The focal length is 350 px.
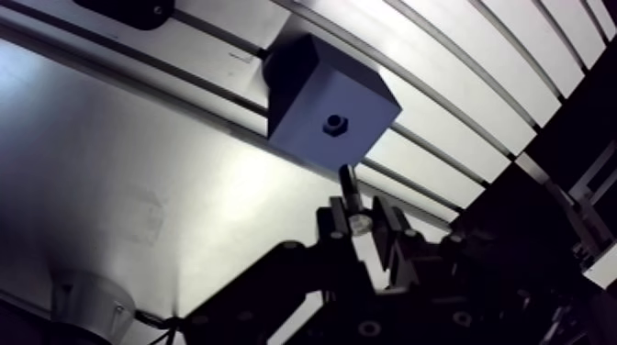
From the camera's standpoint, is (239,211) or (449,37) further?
(239,211)

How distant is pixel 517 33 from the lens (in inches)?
10.91

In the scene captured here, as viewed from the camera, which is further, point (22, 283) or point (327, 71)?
point (22, 283)

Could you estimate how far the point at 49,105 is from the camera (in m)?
0.285

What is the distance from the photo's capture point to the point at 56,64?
0.853 ft

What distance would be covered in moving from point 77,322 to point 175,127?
13.24 inches

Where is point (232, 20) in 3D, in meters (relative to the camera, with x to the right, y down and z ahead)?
(-0.052, -0.129, 0.268)

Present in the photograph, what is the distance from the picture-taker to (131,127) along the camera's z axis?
312 mm

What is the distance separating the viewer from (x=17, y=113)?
28.5cm

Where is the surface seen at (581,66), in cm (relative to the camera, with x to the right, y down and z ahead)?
(34.5, -13.2, 30.4)

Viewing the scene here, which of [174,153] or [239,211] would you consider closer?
[174,153]

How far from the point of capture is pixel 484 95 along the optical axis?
32.3 centimetres

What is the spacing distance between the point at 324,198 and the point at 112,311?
1.177 feet

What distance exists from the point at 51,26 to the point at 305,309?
512 mm

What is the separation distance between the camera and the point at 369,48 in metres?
0.297

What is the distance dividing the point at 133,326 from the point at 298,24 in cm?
55.7

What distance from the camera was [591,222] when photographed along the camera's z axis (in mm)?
1841
